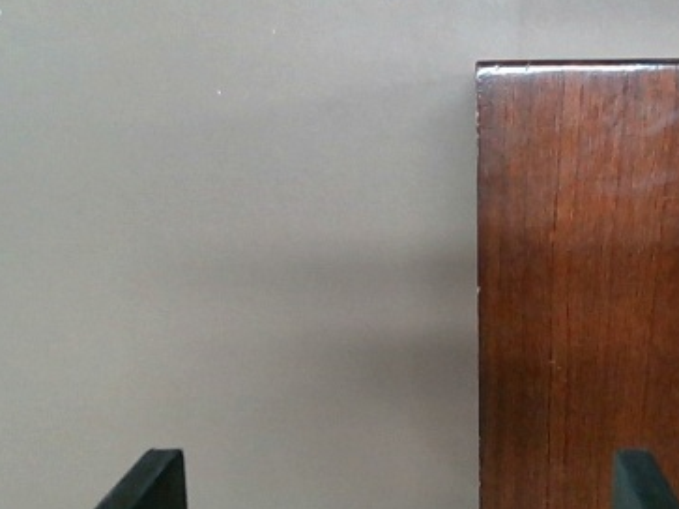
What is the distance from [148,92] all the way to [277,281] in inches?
7.11

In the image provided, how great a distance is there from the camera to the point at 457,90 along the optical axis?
21.44 inches

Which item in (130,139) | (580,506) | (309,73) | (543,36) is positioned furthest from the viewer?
(130,139)

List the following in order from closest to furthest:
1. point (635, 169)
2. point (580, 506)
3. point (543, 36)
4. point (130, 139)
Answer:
point (635, 169)
point (580, 506)
point (543, 36)
point (130, 139)

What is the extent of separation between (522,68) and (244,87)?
0.29m

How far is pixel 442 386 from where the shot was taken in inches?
23.50

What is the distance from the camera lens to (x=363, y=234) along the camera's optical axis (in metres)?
0.58

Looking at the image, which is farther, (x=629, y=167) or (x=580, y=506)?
(x=580, y=506)

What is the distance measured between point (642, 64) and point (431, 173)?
24.9cm

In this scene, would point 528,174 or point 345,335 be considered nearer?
point 528,174

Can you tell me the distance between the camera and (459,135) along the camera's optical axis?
0.55 meters

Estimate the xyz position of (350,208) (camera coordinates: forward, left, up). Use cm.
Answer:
(57.9, -1.0, 3.7)

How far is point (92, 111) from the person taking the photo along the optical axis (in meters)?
0.60

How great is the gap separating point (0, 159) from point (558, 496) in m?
0.50

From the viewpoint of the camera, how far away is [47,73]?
1.967 feet

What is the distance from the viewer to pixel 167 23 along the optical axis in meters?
0.57

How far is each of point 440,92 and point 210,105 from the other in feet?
0.59

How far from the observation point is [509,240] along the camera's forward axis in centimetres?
35.3

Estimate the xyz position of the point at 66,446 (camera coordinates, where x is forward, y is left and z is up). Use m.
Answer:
(0.668, 0.228, -0.161)

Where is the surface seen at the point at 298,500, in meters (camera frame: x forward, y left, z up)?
(0.641, 0.032, -0.206)

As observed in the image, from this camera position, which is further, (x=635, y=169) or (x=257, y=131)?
(x=257, y=131)

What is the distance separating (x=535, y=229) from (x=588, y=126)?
0.06 m

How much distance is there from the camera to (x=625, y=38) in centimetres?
51.2
